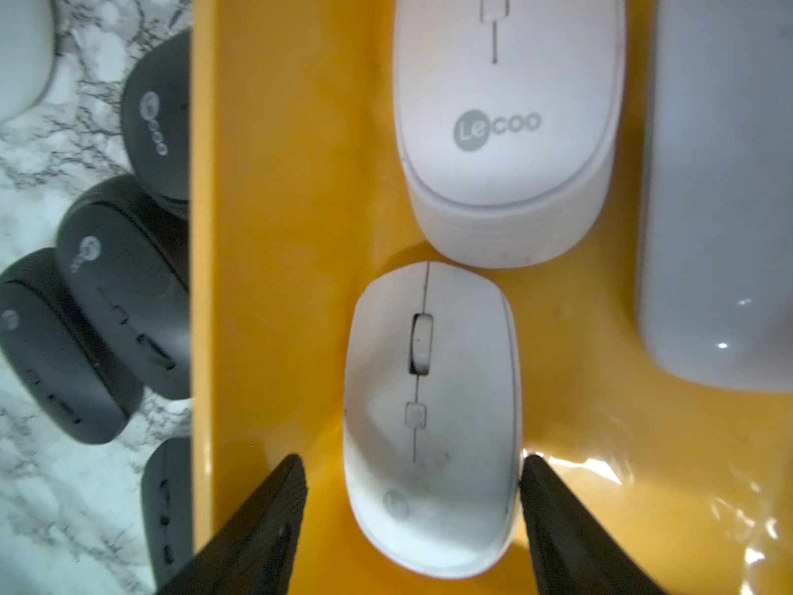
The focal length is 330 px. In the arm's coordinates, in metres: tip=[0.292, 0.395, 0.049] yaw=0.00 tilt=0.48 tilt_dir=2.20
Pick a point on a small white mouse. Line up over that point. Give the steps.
Small white mouse: at (432, 412)
Spot straight below the gripper: (417, 480)
Offset right in the picture ≈ 0.005 m
Offset up in the picture ≈ 0.020 m
Picture right, in the arm's axes = (cos(yaw), sin(yaw)) = (cos(0.00), sin(0.00)) = (1.000, 0.000)
Picture up, in the arm's axes = (-sin(yaw), cos(yaw)) = (0.000, 1.000)
Move = offset right × picture right + offset up × picture up = 0.005 × (1.000, 0.000) + 0.020 × (0.000, 1.000) = (0.005, 0.020) m
Goal = tip + move = (0.292, 0.395) + (0.005, 0.020) = (0.297, 0.415) m
Distance to move = √(0.005² + 0.020²) = 0.021 m
Lined up to begin with (within 0.02 m)? 0.021 ≥ 0.02, so no
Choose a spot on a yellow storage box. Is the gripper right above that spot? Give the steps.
Yellow storage box: at (270, 257)
Spot straight below the gripper: (417, 480)
Offset right in the picture ≈ -0.033 m
Offset up in the picture ≈ 0.059 m
Picture right, in the arm's axes = (cos(yaw), sin(yaw)) = (cos(0.00), sin(0.00)) = (1.000, 0.000)
Picture up, in the arm's axes = (-sin(yaw), cos(yaw)) = (0.000, 1.000)
Move = offset right × picture right + offset up × picture up = -0.033 × (1.000, 0.000) + 0.059 × (0.000, 1.000) = (-0.033, 0.059) m
Goal = tip + move = (0.292, 0.395) + (-0.033, 0.059) = (0.259, 0.454) m
Distance to move = √((-0.033)² + 0.059²) = 0.068 m
Lined up (within 0.02 m)? 0.068 ≥ 0.02, so no
